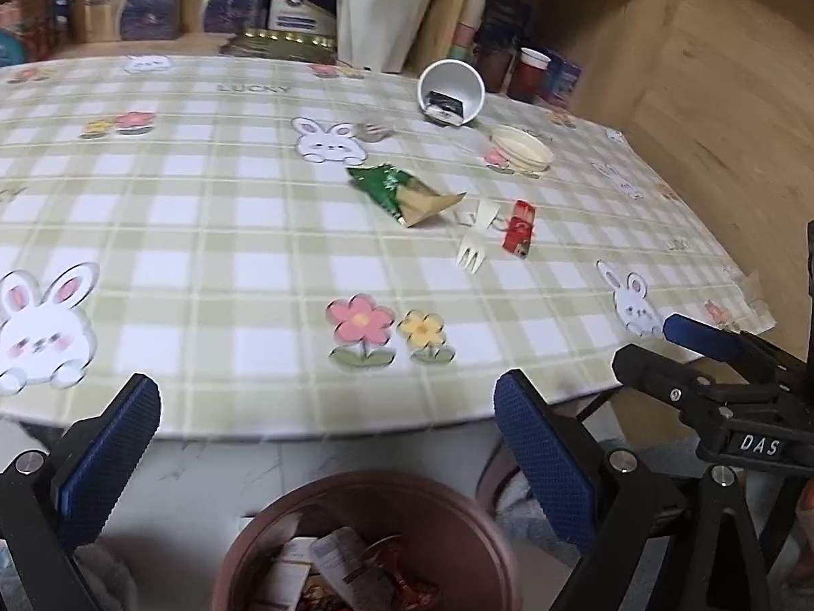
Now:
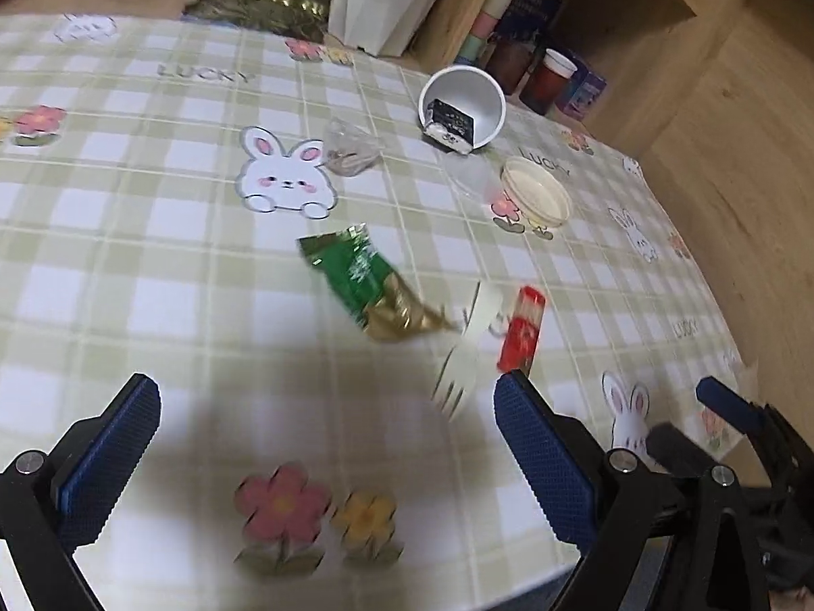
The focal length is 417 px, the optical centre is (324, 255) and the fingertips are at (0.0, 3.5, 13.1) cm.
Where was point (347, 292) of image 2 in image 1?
[385, 199]
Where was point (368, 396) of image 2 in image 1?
[409, 257]
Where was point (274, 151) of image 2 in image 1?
[317, 130]
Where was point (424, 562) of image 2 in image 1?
[474, 363]
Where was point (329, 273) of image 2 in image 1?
[370, 190]
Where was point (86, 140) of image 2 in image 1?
[177, 129]
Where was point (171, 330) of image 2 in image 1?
[267, 223]
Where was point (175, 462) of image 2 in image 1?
[280, 294]
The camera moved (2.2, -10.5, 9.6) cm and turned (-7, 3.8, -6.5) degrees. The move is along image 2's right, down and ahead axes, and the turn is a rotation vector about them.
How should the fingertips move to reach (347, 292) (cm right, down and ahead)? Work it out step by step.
In image 1: (385, 199)
Lens distortion: small
Without the rotation = (385, 199) rotated by (7, -3.8, 6.5) degrees = (367, 153)
Shift in y = 153 - 292 = -139 px
Pixels from centre = 153 - 255 = -102 px
Depth = (focal length * move down - pixels from centre * move ahead) / shift = (417 * (-10.5) - (-102) * 9.6) / (-139) = (-4378.5 - (-979.2)) / (-139) = -3399.3 / (-139) = 24.5 cm
Right of the camera = (x - centre x) * depth / focal length = (347 - 324) * 24.5 / 417 = 1.4 cm
Down from the camera = (y - centre y) * depth / focal length = (292 - 255) * 24.5 / 417 = 2.2 cm
Offset = (right, down, depth) - fingertips = (1.4, 2.2, 24.5) - (0.0, 3.5, 13.1) = (1.4, -1.3, 11.4) cm
Between the fingers? no
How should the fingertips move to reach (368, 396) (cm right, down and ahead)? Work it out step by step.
In image 1: (409, 257)
Lens distortion: small
Without the rotation = (409, 257) rotated by (7, -3.8, 6.5) degrees = (383, 214)
Shift in y = 214 - 396 = -182 px
Pixels from centre = 214 - 255 = -41 px
Depth = (focal length * move down - pixels from centre * move ahead) / shift = (417 * (-10.5) - (-41) * 9.6) / (-182) = (-4378.5 - (-393.6)) / (-182) = -3984.9 / (-182) = 21.9 cm
Right of the camera: about 2.4 cm
Down from the camera: about 7.8 cm
Offset = (right, down, depth) - fingertips = (2.4, 7.8, 21.9) - (0.0, 3.5, 13.1) = (2.4, 4.3, 8.8) cm
Between the fingers? no
